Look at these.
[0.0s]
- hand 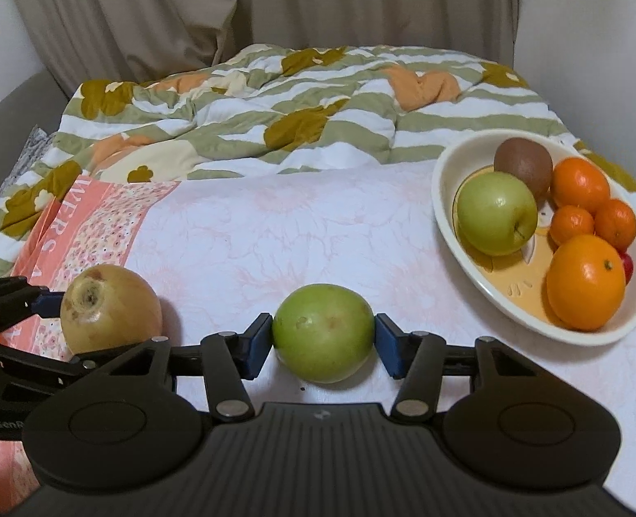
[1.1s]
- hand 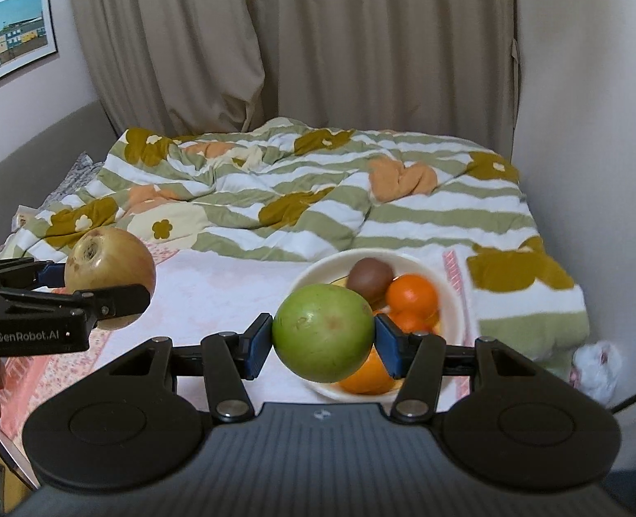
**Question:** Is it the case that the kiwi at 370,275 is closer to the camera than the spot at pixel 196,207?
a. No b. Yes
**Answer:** b. Yes

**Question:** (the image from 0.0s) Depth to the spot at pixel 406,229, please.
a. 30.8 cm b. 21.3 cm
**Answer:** b. 21.3 cm

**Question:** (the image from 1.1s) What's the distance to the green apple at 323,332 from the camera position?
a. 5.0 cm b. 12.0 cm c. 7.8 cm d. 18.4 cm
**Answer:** b. 12.0 cm

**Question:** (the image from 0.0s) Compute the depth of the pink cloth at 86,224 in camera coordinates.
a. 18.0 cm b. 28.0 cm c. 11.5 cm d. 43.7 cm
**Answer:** b. 28.0 cm

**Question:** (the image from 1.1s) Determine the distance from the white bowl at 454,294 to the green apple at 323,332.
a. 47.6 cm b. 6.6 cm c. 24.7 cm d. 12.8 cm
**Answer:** c. 24.7 cm

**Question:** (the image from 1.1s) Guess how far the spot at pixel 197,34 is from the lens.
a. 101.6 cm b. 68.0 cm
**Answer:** a. 101.6 cm

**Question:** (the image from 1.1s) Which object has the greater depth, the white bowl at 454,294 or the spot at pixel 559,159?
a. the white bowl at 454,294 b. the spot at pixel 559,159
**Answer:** b. the spot at pixel 559,159

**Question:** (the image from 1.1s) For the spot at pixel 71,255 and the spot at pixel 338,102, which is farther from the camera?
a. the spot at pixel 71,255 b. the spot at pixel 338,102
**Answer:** b. the spot at pixel 338,102

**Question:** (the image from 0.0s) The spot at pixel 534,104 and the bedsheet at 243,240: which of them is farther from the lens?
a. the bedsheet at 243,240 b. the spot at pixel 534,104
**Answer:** b. the spot at pixel 534,104

